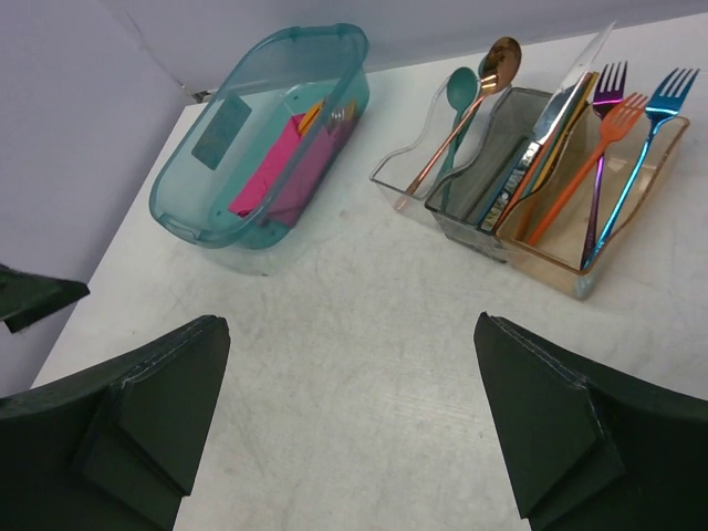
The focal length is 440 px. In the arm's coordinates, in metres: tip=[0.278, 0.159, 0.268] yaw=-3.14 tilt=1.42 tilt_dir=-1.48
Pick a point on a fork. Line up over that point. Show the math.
Fork: pixel (667, 100)
Spot straight below the gripper: (500, 435)
Error right in the picture ~ 0.186 m
Error up in the picture ~ 0.238 m
Picture right, in the arm's axes = (cos(yaw), sin(yaw)) = (cos(-3.14), sin(-3.14)) = (-1.000, -0.002)
Picture up, in the arm's axes = (-sin(yaw), cos(yaw)) = (0.002, -1.000)
Move = error right * picture right + error up * picture up = 0.186 * (-1.000, -0.002) + 0.238 * (0.002, -1.000) = (-0.186, -0.238) m
New position = tip + move = (0.278, 0.159) + (-0.186, -0.238) = (0.092, -0.079) m
Distance to move = sqrt((-0.186)**2 + (-0.238)**2) = 0.302 m
Lined up to begin with (within 0.02 m)? 0.302 >= 0.02, so no
